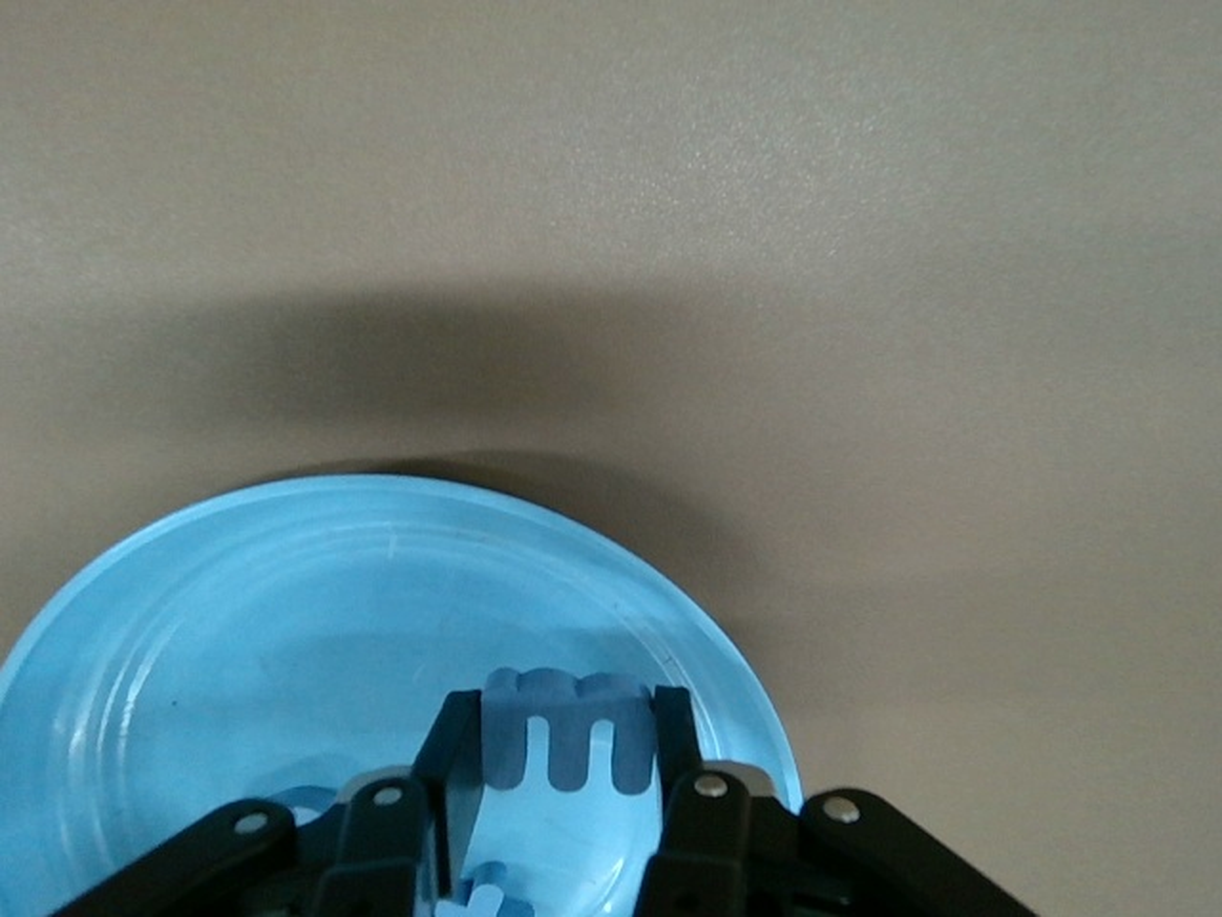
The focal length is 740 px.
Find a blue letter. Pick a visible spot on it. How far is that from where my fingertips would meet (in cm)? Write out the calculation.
Where the fingertips would meet: pixel (566, 730), depth ≈ 16.4 cm
Blue letter: pixel (564, 730), depth ≈ 14.8 cm
Forward = object depth − fingertip depth = 14.8 − 16.4 = -1.6 cm
Right of the fingertips ≈ 0.0 cm
Down from the fingertips ≈ -0.6 cm
Straight-line distance = √(forward² + right² + down²) = √((-1.6)² + 0.0² + (-0.6)²) = 1.7 cm
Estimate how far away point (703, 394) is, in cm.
17.4
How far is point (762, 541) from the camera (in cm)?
18.3
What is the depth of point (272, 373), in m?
0.172
